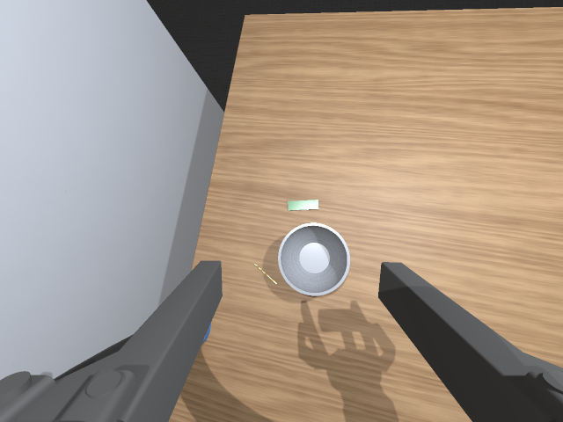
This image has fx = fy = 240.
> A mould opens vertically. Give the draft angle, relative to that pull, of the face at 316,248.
Around 89 degrees.
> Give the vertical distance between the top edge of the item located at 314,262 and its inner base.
Around 60 mm.
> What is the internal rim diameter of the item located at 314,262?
Around 112 mm.
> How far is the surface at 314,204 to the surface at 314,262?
Around 115 mm.
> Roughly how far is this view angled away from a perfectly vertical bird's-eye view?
Around 14 degrees.
